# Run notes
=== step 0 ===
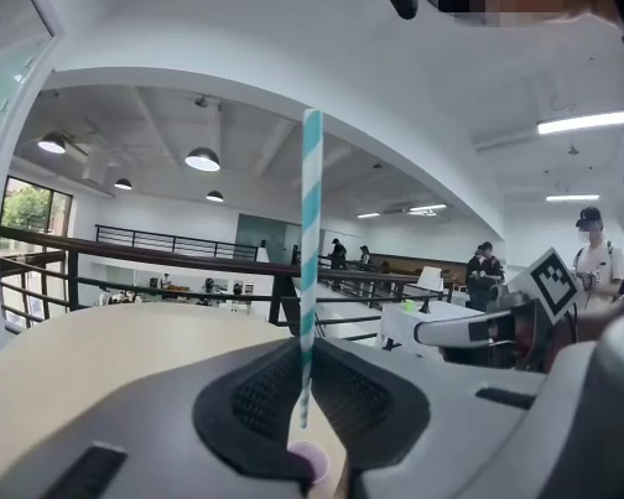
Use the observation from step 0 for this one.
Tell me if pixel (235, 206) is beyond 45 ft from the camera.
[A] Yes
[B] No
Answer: B
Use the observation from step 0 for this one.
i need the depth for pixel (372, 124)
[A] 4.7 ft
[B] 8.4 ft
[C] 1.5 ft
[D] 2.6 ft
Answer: A
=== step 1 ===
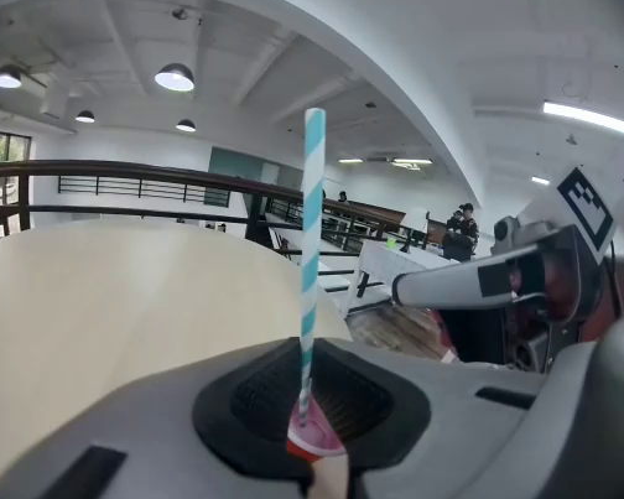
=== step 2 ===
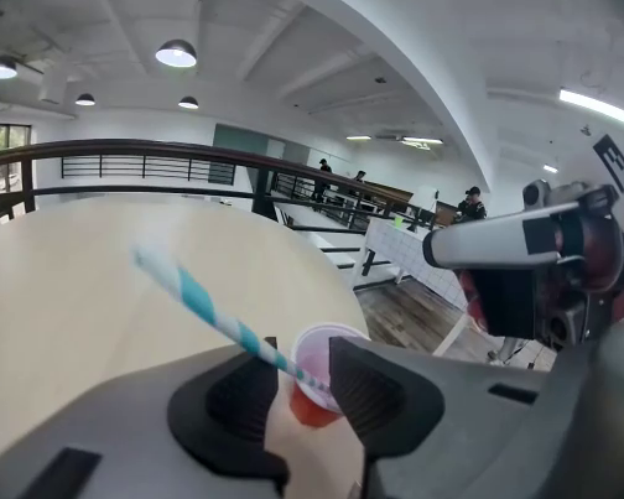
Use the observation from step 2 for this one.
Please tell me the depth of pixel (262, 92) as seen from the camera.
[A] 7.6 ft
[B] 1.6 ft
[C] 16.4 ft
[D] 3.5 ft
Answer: C
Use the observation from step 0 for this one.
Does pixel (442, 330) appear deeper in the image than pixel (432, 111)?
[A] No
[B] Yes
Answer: A
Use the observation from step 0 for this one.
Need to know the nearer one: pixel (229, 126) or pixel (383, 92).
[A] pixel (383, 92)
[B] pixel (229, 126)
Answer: A
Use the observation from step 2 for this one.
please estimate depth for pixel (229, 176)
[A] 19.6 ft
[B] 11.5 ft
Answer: A
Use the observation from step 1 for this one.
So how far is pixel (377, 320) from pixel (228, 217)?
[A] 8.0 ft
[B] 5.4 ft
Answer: B
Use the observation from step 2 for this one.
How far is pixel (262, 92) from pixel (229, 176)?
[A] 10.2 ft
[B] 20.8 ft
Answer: A
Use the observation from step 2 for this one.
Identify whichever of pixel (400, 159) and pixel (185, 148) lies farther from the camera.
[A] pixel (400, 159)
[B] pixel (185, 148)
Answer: A
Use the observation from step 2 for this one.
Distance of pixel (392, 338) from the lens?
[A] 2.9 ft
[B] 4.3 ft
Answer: B
